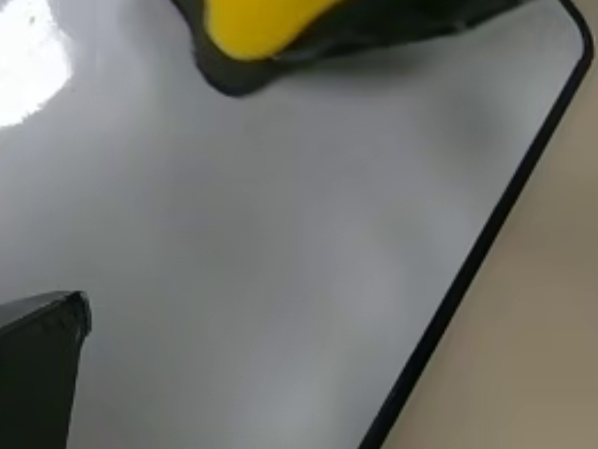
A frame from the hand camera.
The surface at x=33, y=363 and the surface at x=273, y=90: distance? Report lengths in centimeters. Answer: 11.7 cm
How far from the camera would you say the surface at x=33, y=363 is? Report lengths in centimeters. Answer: 8.7 cm
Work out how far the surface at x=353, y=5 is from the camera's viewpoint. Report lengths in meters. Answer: 0.176 m
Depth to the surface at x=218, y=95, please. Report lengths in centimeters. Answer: 18.8 cm
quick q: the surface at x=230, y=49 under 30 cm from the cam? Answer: Yes
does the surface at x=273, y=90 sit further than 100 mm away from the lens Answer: Yes
